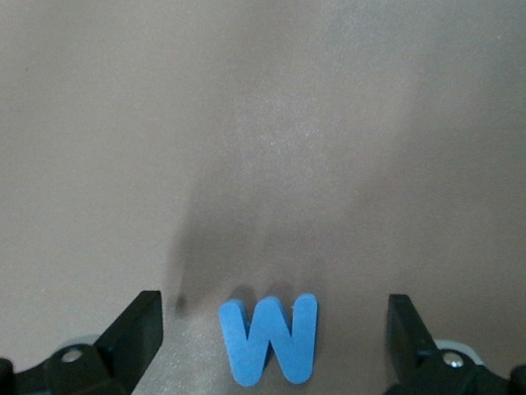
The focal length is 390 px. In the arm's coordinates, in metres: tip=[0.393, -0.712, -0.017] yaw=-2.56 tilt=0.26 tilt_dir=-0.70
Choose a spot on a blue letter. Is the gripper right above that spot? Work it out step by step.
Blue letter: pixel (248, 342)
Where the gripper would land: (275, 314)
Error right in the image ≈ -0.008 m
Error up in the image ≈ -0.007 m
Image right, in the arm's axes = (cos(yaw), sin(yaw)) = (cos(-2.56), sin(-2.56)) = (-0.836, -0.549)
Image up, in the arm's axes = (-sin(yaw), cos(yaw)) = (0.549, -0.836)
Move = error right · image right + error up · image up = -0.008 · (-0.836, -0.549) + (-0.007) · (0.549, -0.836) = (0.003, 0.010) m
Goal = tip + move = (0.393, -0.712) + (0.003, 0.010) = (0.396, -0.702) m
Distance to move = √(0.003² + 0.010²) = 0.010 m
Lined up (within 0.02 m)? 0.010 < 0.02, so yes
